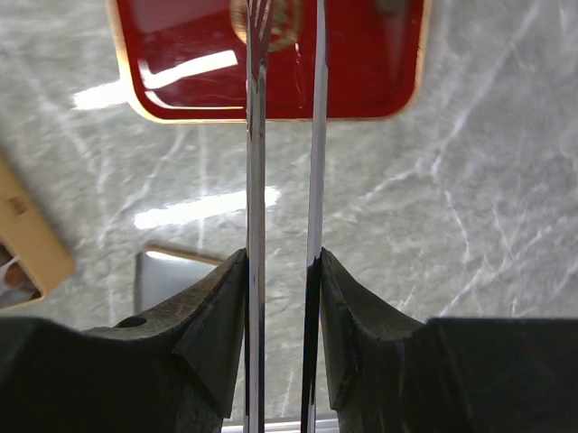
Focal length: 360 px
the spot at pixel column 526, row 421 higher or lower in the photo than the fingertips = lower
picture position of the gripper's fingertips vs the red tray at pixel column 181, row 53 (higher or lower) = lower
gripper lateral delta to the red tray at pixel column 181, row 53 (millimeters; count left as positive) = +92
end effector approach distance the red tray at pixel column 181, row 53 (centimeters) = 21.3
